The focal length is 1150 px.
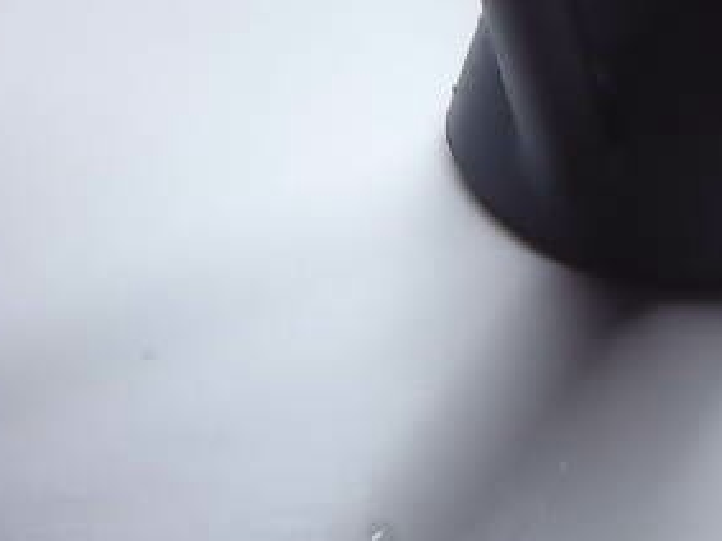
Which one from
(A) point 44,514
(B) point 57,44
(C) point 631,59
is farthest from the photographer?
(B) point 57,44

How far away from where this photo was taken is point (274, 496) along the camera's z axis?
0.892ft

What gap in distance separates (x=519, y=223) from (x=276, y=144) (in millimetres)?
84

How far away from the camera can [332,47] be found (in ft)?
1.436

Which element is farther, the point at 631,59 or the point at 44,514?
the point at 631,59

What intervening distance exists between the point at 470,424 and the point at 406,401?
0.018 metres

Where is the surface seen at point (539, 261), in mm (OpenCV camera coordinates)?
(55, -3, 356)

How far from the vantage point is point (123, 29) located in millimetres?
420

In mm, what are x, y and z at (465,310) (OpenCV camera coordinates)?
(30, 11, 333)

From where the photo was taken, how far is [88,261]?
323mm

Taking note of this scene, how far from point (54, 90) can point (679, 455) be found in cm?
22.6

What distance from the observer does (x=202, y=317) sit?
1.031 feet

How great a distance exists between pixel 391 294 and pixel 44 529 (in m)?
0.116

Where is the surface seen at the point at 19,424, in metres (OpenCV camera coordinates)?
(-0.076, 0.035, 0.277)

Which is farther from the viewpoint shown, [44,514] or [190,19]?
[190,19]

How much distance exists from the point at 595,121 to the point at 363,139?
101 millimetres

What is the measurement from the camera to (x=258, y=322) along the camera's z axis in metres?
0.316

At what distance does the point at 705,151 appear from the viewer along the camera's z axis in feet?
1.061

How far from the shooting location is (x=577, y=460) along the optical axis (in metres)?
0.294

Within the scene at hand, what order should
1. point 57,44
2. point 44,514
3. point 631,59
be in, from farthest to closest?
point 57,44
point 631,59
point 44,514

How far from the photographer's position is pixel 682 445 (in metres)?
0.305

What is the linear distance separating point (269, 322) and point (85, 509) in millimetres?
74
